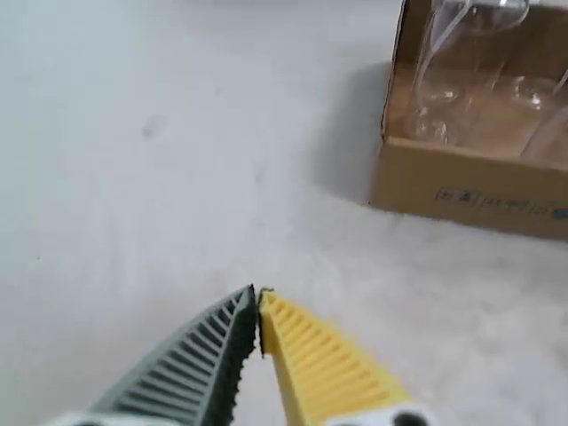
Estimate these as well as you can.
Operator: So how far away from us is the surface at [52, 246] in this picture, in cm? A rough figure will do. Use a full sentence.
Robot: The camera sees the surface at [52, 246] at a depth of 28 cm.
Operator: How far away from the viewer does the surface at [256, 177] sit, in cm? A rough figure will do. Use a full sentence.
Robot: The surface at [256, 177] sits 30 cm from the camera.
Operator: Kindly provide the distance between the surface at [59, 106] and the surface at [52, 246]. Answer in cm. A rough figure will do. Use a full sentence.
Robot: A string stretched from the surface at [59, 106] to the surface at [52, 246] would measure 15 cm.
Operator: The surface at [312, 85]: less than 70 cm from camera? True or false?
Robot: True.
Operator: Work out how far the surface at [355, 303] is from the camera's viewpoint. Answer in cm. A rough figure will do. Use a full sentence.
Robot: Looking through the camera, the surface at [355, 303] is about 24 cm away.
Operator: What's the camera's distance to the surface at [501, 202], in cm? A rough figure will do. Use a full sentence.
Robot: In this image, the depth of the surface at [501, 202] is roughly 23 cm.
